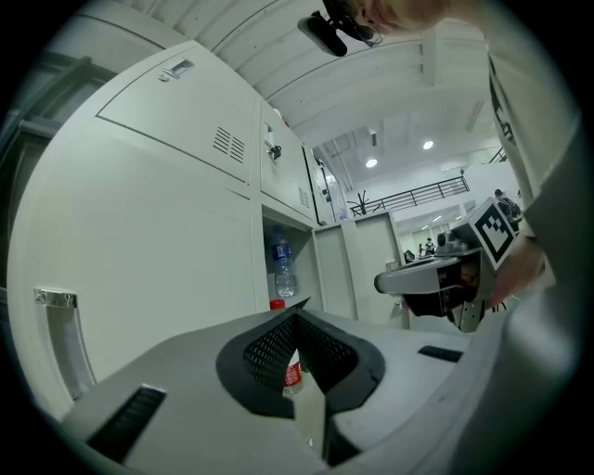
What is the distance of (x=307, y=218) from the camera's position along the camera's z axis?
0.449 meters

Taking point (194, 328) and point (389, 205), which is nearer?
point (194, 328)

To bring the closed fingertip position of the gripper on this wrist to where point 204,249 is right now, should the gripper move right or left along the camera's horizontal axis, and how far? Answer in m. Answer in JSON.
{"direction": "left", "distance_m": 0.120}

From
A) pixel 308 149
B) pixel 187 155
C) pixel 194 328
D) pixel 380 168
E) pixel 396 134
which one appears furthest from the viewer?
pixel 380 168

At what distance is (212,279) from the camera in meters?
0.149

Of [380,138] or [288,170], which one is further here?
[380,138]

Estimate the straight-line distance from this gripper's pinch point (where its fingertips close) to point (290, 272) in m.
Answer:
0.333

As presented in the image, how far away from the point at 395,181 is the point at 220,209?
6.673m

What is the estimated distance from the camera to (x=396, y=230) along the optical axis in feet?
1.166

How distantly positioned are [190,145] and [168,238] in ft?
0.463

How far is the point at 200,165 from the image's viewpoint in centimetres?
16.3

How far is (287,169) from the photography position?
40.2 centimetres

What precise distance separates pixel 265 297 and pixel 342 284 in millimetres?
271

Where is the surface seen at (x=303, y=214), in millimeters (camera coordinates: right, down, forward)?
(19, -74, 433)

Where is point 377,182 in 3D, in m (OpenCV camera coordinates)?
(3.366, -2.390, 5.260)

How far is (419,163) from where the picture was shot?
13.939 feet

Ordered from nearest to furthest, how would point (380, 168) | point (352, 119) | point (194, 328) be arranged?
point (194, 328) → point (352, 119) → point (380, 168)

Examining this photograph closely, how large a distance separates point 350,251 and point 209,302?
0.374m

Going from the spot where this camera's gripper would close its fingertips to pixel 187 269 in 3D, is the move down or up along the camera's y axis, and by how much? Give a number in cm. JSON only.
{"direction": "up", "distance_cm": 2.0}

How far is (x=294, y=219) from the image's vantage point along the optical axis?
372 millimetres

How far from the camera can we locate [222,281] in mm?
161

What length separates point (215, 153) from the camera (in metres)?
0.189

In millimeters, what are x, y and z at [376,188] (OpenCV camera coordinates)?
(3291, -2091, 5264)

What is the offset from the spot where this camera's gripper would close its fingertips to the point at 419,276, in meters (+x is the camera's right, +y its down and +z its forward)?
(0.123, -0.012, 0.011)

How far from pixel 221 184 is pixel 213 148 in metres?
0.067

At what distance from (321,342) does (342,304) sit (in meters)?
0.380
